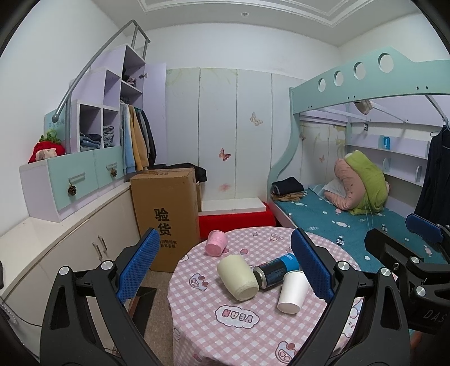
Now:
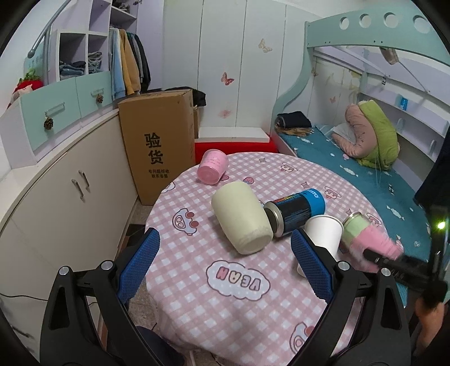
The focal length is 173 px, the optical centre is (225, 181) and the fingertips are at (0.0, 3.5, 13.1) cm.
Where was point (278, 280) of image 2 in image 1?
[265, 315]
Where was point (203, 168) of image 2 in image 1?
[209, 245]
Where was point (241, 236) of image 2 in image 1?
[237, 288]
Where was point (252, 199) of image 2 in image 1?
[244, 265]
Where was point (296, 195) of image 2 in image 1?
[275, 260]
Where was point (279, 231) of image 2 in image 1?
[264, 285]
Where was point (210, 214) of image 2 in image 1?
[216, 277]
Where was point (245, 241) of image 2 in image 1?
[240, 291]
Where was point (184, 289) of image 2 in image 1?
[201, 323]
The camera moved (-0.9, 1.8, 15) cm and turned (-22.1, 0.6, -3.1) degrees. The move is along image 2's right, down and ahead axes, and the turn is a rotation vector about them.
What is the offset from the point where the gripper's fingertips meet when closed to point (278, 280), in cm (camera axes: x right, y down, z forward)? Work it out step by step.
In image 1: (265, 315)
Lens distortion: too large to triangulate
Estimated depth ≈ 21.7 cm
Right of the camera ≈ 7.9 cm
Down from the camera ≈ 14.7 cm
From the fingertips = (right, down, depth) - fingertips = (7.9, 14.7, 21.7) - (0.0, 3.5, 13.1) = (7.9, 11.2, 8.6) cm
If I closed now, would that point be between the fingertips? no
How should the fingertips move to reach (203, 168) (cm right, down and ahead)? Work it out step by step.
In image 1: (209, 245)
Lens distortion: small
With the camera's turn undone = (209, 245) rotated by (22.1, -0.6, 3.1) degrees = (207, 175)
Shift in y = 175 - 168 = 7 px, too small to triangulate
Estimated depth ≈ 37.9 cm
Right of the camera = (x - centre x) * depth / focal length = (203 - 225) * 37.9 / 173 = -4.8 cm
Down from the camera = (y - centre y) * depth / focal length = (168 - 181) * 37.9 / 173 = -2.8 cm
From the fingertips = (right, down, depth) - fingertips = (-4.8, -2.8, 37.9) - (0.0, 3.5, 13.1) = (-4.8, -6.3, 24.8) cm
If I closed now, would that point be between the fingertips? no
